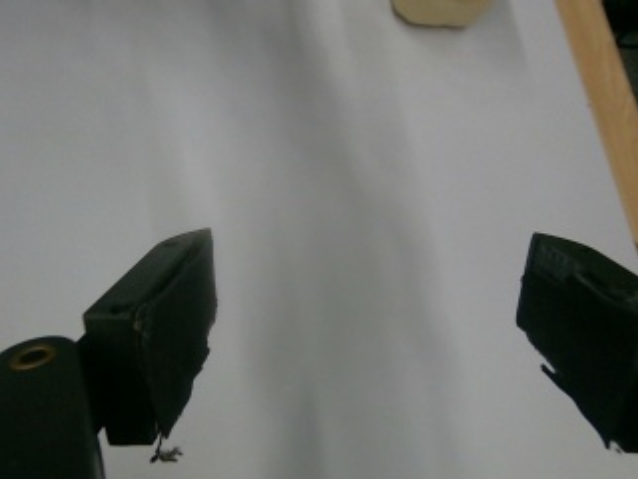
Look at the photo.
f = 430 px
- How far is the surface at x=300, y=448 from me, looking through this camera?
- Roughly 26.4 cm
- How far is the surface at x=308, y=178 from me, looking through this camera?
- Roughly 30.3 cm
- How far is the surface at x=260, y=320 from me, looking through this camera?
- Roughly 27.3 cm
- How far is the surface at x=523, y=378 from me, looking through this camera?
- Roughly 31.9 cm
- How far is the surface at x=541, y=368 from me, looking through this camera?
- Roughly 32.1 cm
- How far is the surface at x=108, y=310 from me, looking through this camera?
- Roughly 6.6 cm
